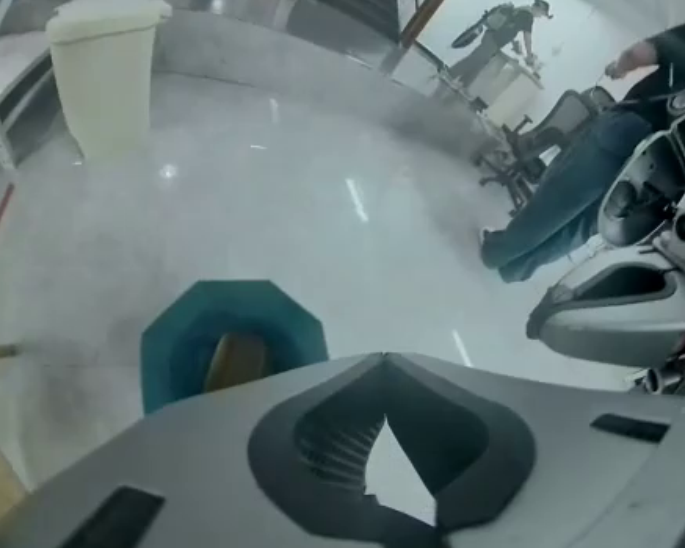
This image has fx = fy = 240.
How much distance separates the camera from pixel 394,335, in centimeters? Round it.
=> 70 centimeters, roughly.
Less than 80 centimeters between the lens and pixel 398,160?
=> no
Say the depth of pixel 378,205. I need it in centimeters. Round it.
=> Depth: 92 centimeters.
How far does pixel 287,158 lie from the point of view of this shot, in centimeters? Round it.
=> I'd say 83 centimeters.
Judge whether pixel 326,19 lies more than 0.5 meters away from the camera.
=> yes
